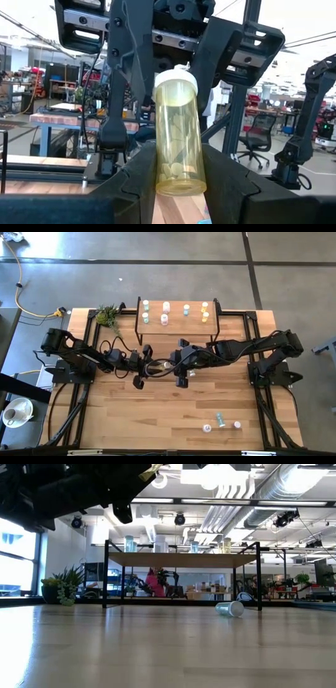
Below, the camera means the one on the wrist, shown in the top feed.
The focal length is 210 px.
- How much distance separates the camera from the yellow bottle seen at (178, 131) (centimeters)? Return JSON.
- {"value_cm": 9.9}
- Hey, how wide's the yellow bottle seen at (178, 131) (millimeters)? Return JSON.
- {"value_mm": 22}
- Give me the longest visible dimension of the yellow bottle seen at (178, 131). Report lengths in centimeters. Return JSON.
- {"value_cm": 6.9}
